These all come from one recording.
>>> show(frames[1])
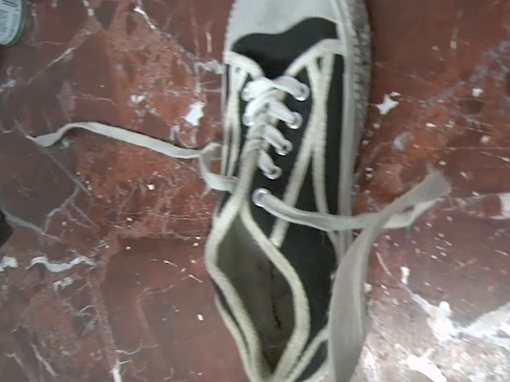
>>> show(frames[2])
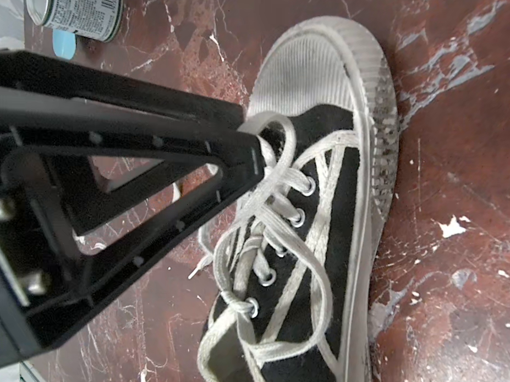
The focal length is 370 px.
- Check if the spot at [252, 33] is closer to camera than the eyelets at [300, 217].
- No.
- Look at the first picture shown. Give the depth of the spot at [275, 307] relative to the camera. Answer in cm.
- Maybe 21.8 cm.
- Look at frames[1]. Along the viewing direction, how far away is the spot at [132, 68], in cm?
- Roughly 35.2 cm from the viewpoint.
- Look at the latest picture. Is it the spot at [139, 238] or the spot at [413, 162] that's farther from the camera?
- I'd go with the spot at [413, 162].
